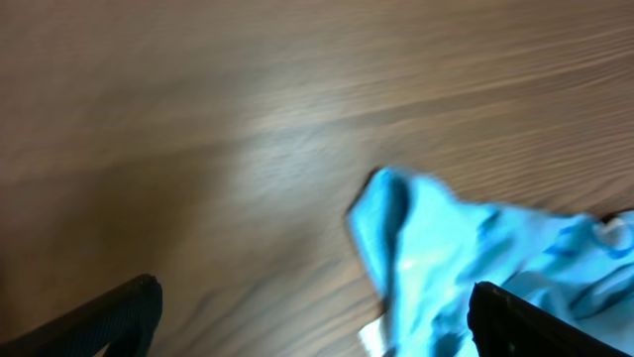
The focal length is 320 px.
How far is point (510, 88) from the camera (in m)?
0.248
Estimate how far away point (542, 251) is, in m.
0.238
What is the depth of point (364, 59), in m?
0.219
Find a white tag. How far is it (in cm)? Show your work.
Position in the image: (372, 336)
Endpoints: (360, 339), (385, 335)
Size in the image = sqrt((385 - 360)^2 + (339 - 335)^2) = 25 px
True size: about 1.9 cm
Distance from the camera = focal length * true size / size in the image = 320 * 1.9 / 25 = 24.3 cm
